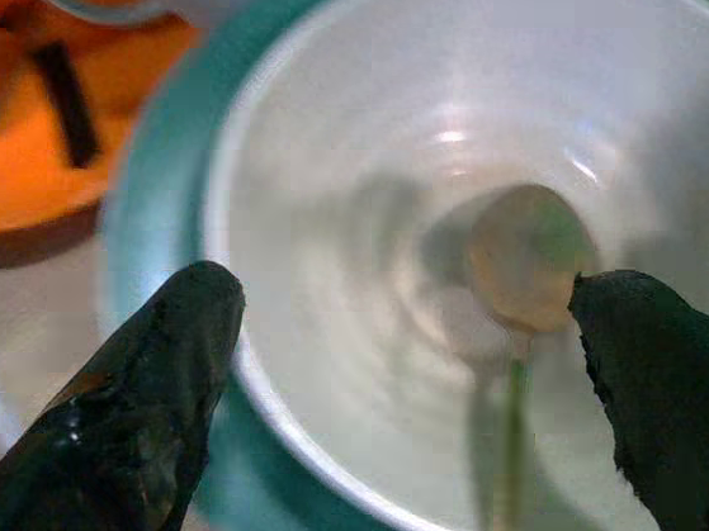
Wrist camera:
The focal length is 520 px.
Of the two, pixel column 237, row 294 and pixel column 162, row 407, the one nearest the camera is pixel column 162, row 407.
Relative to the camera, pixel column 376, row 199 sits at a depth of 156 mm.
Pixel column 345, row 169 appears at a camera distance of 151 mm.
